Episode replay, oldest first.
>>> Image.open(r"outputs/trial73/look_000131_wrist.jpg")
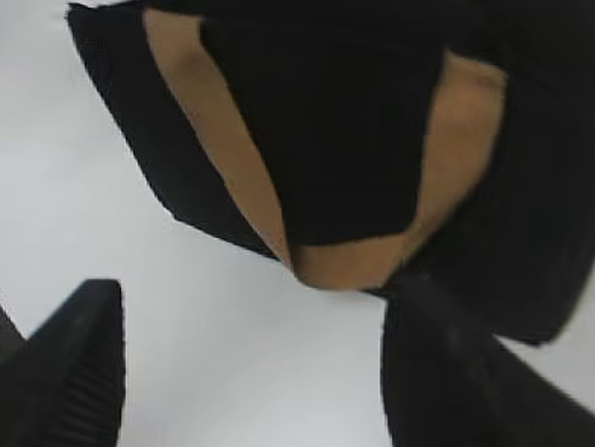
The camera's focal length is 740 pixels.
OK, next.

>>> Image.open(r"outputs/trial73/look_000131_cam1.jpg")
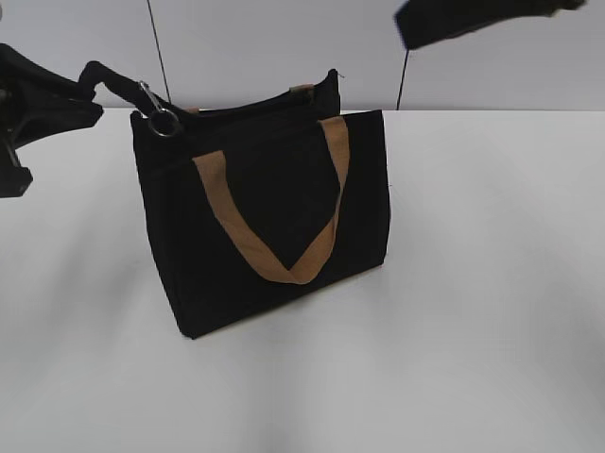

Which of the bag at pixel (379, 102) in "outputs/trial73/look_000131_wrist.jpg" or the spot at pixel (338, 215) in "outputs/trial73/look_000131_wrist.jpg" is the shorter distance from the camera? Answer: bag at pixel (379, 102) in "outputs/trial73/look_000131_wrist.jpg"
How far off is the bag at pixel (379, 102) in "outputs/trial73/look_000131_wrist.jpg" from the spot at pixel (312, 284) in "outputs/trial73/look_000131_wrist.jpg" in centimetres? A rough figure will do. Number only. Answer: 13
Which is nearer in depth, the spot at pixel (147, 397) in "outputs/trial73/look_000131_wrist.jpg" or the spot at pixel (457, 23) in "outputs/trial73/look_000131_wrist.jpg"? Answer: spot at pixel (457, 23) in "outputs/trial73/look_000131_wrist.jpg"
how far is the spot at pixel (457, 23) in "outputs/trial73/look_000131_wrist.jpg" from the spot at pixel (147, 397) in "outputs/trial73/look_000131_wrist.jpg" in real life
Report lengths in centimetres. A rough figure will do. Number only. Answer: 29
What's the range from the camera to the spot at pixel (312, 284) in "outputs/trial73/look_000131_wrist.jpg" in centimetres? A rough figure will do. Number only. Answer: 40
